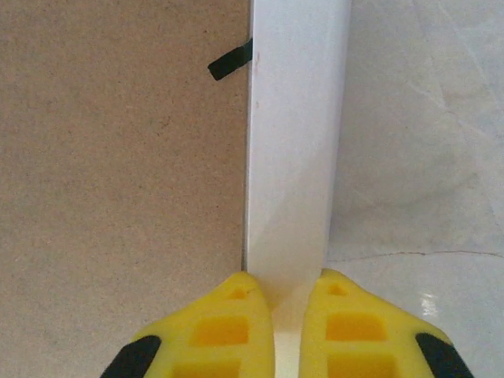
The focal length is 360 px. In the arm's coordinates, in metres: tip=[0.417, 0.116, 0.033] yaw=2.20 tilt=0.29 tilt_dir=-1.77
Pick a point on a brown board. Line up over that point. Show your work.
Brown board: at (105, 170)
Where the gripper would land: (290, 263)
Error right in the image ≈ -0.059 m
Error up in the image ≈ 0.028 m
Image right, in the arm's axes = (cos(yaw), sin(yaw)) = (cos(2.20), sin(2.20)) = (-0.589, 0.808)
Image up, in the arm's axes = (-sin(yaw), cos(yaw)) = (-0.808, -0.589)
Move = error right × image right + error up × image up = -0.059 × (-0.589, 0.808) + 0.028 × (-0.808, -0.589) = (0.012, -0.064) m
Target = tip + move = (0.417, 0.116) + (0.012, -0.064) = (0.429, 0.052) m
Length of the move = √(0.012² + (-0.064)²) = 0.065 m
Lined up before moving (within 0.02 m)? 0.065 ≥ 0.02, so no
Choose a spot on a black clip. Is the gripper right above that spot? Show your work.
Black clip: at (231, 60)
Where the gripper would land: (290, 263)
Error right in the image ≈ -0.016 m
Error up in the image ≈ 0.060 m
Image right, in the arm's axes = (cos(yaw), sin(yaw)) = (cos(2.20), sin(2.20)) = (-0.589, 0.808)
Image up, in the arm's axes = (-sin(yaw), cos(yaw)) = (-0.808, -0.589)
Move = error right × image right + error up × image up = -0.016 × (-0.589, 0.808) + 0.060 × (-0.808, -0.589) = (-0.039, -0.048) m
Target = tip + move = (0.417, 0.116) + (-0.039, -0.048) = (0.378, 0.068) m
Length of the move = √((-0.039)² + (-0.048)²) = 0.062 m
Lined up (within 0.02 m)? 0.062 ≥ 0.02, so no
